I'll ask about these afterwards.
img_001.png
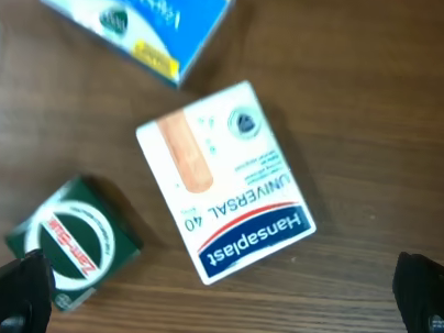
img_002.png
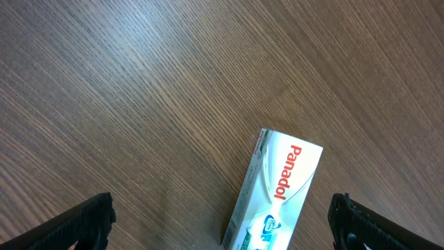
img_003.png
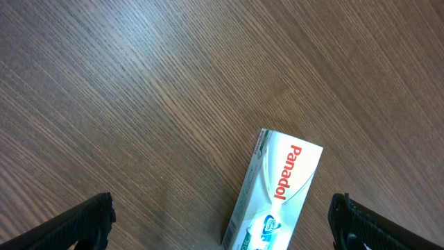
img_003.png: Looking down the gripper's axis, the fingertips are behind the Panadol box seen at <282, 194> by 76mm.
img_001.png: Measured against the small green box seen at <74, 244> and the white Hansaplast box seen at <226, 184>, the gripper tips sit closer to the white Hansaplast box.
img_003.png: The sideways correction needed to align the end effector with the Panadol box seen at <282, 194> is 51mm right.
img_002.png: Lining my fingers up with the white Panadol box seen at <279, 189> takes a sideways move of 49mm right.
